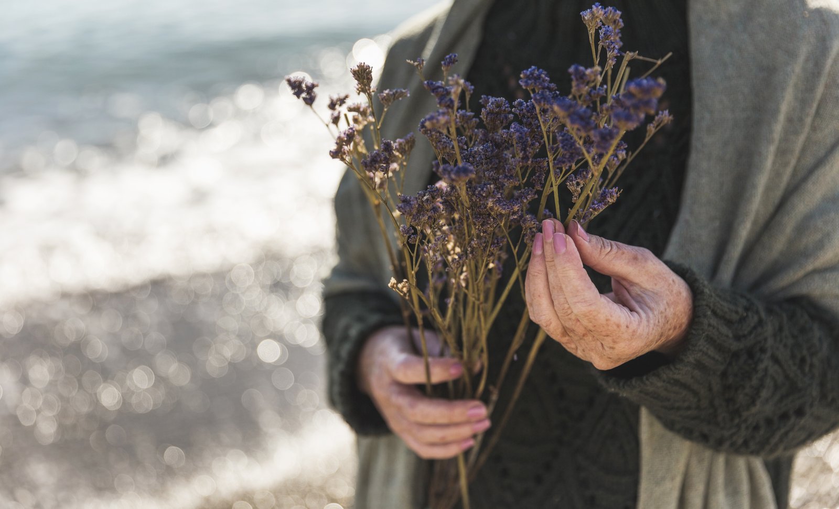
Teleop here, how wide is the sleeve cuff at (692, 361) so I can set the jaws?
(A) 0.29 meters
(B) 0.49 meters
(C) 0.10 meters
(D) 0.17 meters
C
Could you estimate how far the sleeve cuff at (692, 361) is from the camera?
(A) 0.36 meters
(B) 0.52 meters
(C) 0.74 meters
C
